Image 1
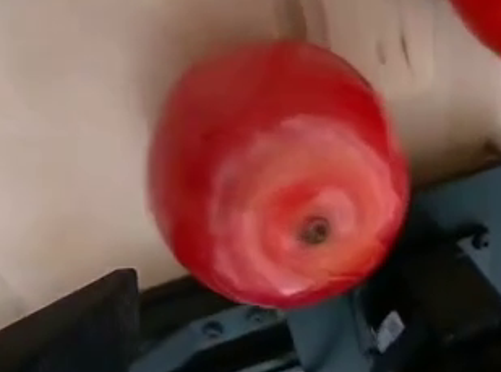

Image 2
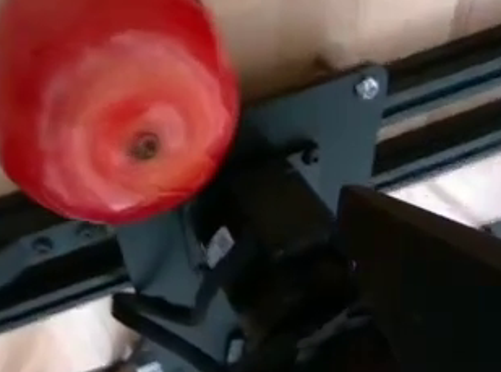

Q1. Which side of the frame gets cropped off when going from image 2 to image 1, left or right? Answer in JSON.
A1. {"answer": "right"}

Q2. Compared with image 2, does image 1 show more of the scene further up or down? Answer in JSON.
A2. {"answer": "up"}

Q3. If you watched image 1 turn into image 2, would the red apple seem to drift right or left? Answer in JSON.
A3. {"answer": "left"}

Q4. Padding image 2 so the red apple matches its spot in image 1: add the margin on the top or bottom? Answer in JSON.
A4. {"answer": "top"}

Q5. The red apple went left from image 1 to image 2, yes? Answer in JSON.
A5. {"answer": "yes"}

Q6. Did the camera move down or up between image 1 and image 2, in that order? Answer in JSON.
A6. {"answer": "down"}

